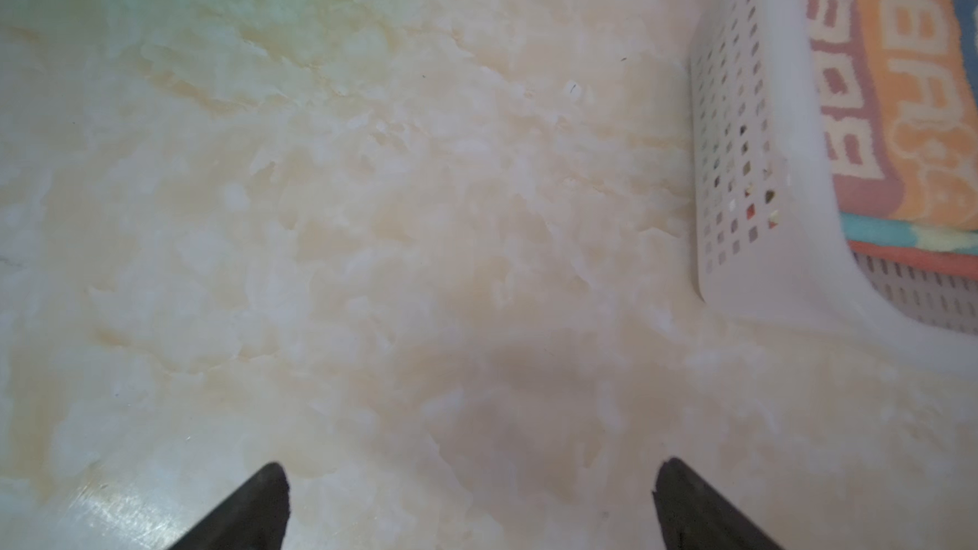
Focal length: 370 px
Tell me the distance from the camera to the white basket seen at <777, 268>. [centimeters]

14.5cm

Check the distance from my fingertips to the towel seen at <906, 47>. [centimeters]

32.6cm

Could you tell me the side and height adjustment to line the gripper up with the white basket? [centimeters]

Right by 12.2cm; up by 2.2cm

